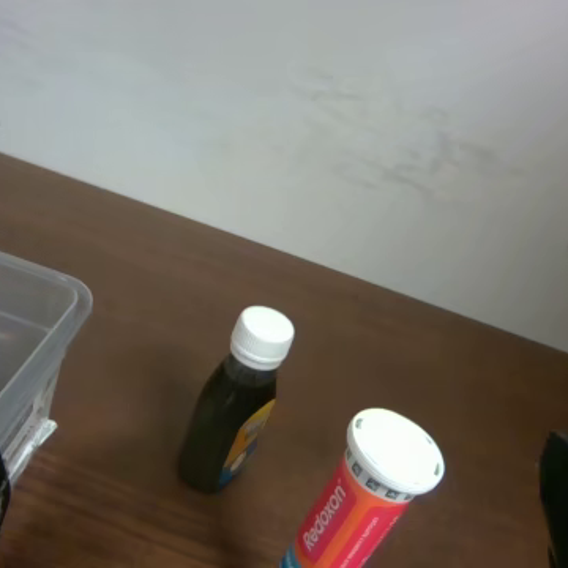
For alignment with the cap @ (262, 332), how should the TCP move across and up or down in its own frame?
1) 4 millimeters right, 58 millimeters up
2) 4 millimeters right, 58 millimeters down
2
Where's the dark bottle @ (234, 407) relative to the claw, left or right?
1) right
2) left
2
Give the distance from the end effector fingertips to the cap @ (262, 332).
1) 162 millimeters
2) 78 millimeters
1
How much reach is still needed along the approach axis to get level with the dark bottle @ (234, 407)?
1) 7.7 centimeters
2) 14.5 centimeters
2
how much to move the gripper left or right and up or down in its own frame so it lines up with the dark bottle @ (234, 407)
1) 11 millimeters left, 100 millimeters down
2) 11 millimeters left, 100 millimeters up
1
